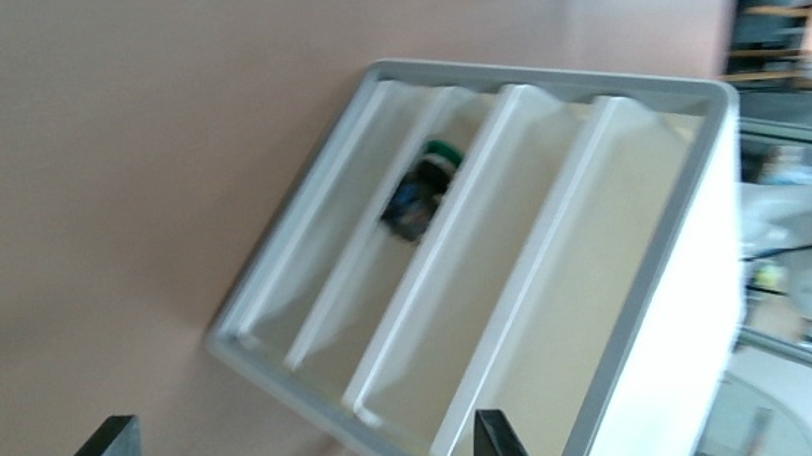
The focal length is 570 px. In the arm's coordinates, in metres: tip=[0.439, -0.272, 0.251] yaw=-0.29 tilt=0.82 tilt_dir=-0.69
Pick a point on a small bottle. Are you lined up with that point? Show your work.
Small bottle: at (421, 191)
Going straight down, the gripper lands at: (18, 207)
Offset right in the image ~ 0.255 m
Offset up in the image ~ -0.034 m, after correcting for the viewing angle (in raw pixels, the point is above the landing spot)
Image right, in the arm's axes = (cos(yaw), sin(yaw)) = (cos(-0.29), sin(-0.29)) = (0.958, -0.286)
Image up, in the arm's axes = (-sin(yaw), cos(yaw)) = (0.286, 0.958)
Move = offset right * image right + offset up * image up = 0.255 * (0.958, -0.286) + (-0.034) * (0.286, 0.958) = (0.235, -0.106) m
New position = tip + move = (0.439, -0.272) + (0.235, -0.106) = (0.674, -0.378) m
Length of the move = sqrt(0.235**2 + (-0.106)**2) = 0.258 m
Lined up (within 0.02 m)? 0.258 >= 0.02, so no
